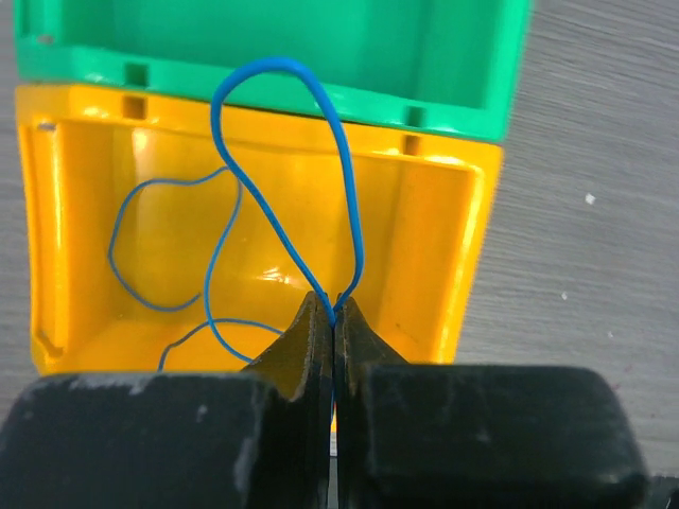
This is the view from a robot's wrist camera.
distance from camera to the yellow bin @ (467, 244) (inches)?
6.1 in
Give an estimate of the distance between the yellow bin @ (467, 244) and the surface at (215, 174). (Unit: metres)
0.124 m
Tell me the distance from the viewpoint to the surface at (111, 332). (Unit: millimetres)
201 mm
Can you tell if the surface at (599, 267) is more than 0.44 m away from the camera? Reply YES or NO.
NO
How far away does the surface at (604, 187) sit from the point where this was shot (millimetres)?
248 mm
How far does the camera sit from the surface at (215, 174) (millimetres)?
204 mm
